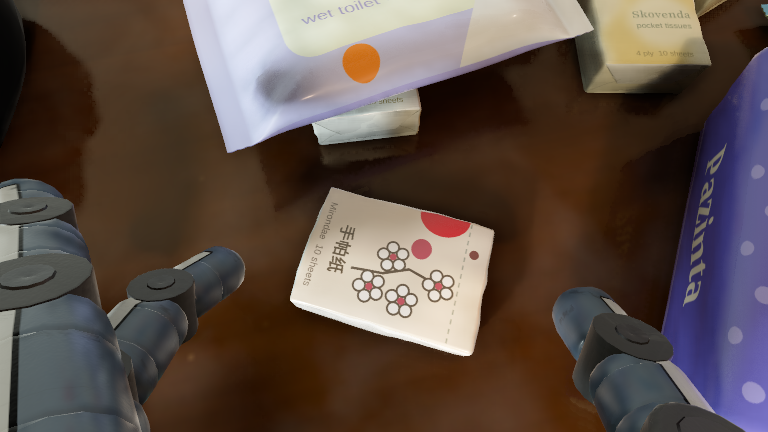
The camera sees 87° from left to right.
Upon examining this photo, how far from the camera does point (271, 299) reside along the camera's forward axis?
0.182 meters

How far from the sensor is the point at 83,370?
0.168 ft

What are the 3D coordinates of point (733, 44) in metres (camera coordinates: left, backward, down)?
(-0.197, -0.227, -0.096)

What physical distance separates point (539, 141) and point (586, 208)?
0.135 ft

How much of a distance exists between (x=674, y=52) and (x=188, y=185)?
0.248 metres

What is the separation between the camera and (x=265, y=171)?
204 millimetres

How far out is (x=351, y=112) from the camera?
188 millimetres

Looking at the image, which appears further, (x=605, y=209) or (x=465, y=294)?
(x=605, y=209)

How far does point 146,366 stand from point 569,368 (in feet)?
0.519

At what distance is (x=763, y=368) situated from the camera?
0.116 meters

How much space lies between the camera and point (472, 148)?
0.207 metres

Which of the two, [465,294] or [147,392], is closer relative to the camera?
[147,392]

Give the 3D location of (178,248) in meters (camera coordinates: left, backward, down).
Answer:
(0.097, -0.191, 0.015)

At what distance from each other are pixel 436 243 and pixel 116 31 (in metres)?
0.224

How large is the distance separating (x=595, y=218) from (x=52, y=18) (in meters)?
0.323

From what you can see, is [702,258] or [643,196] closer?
[702,258]

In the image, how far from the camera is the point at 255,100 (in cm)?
16.9

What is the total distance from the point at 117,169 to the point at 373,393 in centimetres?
16.8

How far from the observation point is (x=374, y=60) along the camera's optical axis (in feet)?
0.540

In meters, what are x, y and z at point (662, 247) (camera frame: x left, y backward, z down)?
(-0.130, -0.188, 0.015)

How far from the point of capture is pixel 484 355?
173 millimetres

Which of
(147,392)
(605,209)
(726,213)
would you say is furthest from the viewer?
(605,209)

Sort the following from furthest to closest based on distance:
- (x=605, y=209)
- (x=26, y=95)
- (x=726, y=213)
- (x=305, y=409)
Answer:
(x=26, y=95) → (x=605, y=209) → (x=305, y=409) → (x=726, y=213)
